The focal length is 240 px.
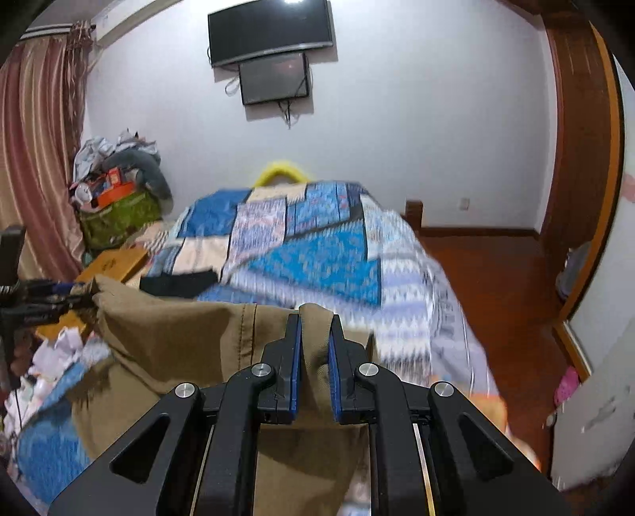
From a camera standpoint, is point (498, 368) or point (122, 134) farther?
point (122, 134)

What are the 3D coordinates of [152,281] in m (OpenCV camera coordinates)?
(-0.443, 0.048, 0.587)

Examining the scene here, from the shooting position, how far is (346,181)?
150.2cm

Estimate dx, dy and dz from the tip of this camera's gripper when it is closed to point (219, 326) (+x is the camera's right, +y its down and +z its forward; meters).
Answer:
(-0.061, 0.005, 0.021)

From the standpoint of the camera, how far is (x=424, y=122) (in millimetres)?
1222

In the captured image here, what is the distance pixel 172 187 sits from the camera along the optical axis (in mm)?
1586

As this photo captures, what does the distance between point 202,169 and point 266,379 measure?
69.21 inches

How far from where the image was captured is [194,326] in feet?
0.495

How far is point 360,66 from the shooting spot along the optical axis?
1069 millimetres

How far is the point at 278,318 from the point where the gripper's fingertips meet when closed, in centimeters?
2.6

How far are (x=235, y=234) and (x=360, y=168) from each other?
1042 millimetres

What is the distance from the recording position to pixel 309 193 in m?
0.747

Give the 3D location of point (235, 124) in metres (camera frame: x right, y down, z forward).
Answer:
(-0.478, -0.893, 1.327)

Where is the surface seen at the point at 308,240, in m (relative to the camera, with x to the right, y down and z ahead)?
(-0.005, -0.062, 0.646)

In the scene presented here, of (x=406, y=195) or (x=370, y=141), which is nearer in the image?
(x=370, y=141)

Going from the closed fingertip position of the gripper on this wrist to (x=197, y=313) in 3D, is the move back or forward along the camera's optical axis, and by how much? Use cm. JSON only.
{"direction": "forward", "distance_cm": 2.1}

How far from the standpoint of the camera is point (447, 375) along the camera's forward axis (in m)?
0.308

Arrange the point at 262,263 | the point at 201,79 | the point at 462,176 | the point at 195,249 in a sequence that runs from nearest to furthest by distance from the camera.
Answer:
the point at 262,263 → the point at 195,249 → the point at 201,79 → the point at 462,176

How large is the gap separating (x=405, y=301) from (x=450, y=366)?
142 millimetres

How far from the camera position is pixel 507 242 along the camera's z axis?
1.496 meters

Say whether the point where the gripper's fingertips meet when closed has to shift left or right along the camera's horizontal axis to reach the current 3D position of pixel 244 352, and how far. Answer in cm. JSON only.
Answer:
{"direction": "left", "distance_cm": 4.1}

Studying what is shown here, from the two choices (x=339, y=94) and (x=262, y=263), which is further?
(x=339, y=94)

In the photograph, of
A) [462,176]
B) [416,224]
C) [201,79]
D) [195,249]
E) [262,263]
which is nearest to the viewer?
[262,263]

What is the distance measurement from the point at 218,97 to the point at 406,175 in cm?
133.5

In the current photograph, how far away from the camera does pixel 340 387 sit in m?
0.073

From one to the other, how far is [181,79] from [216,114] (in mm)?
413

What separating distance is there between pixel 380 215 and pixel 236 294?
39.6 cm
